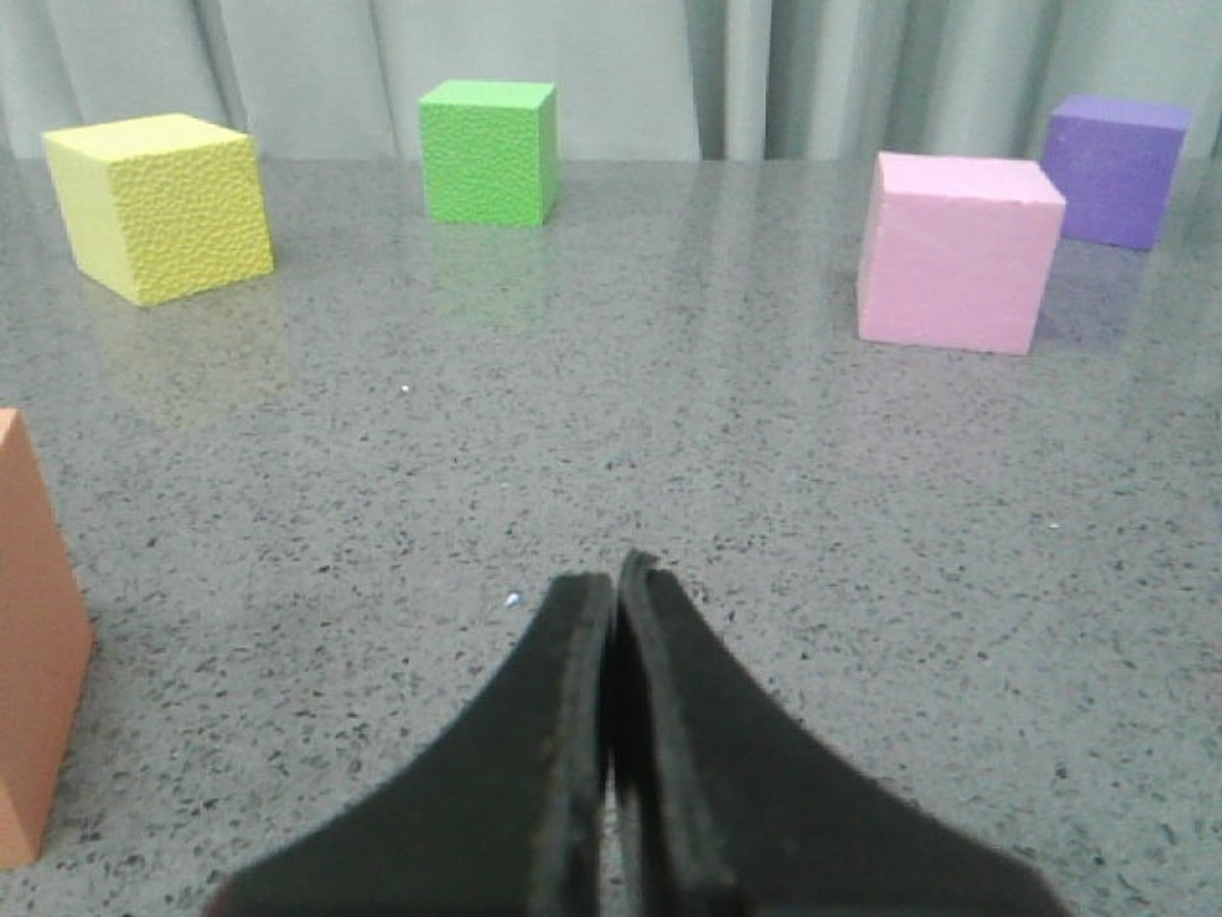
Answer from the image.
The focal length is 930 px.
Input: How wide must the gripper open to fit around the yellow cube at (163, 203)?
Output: 8.5 centimeters
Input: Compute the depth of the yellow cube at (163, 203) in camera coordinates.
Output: 37.5 centimeters
